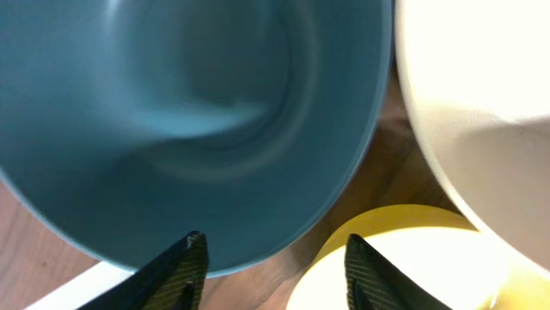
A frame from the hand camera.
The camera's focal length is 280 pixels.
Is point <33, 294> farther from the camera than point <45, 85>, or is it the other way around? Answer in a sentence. Of the pair point <33, 294> and point <45, 85>, the one farther out is point <33, 294>.
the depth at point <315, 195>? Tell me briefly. Along the camera's viewing axis, point <315, 195> is 10.0 cm out.
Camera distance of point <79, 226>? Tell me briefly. The depth at point <79, 226> is 12.7 cm.
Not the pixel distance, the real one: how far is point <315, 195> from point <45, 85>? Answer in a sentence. Point <45, 85> lies at a distance from point <315, 195> of about 14.8 cm.
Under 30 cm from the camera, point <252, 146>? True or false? True
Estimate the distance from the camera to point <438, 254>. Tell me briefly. Point <438, 254> has a depth from the camera of 14.3 cm.
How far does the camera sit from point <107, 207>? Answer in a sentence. Relative to the camera, point <107, 207> sits at a depth of 13.9 cm.
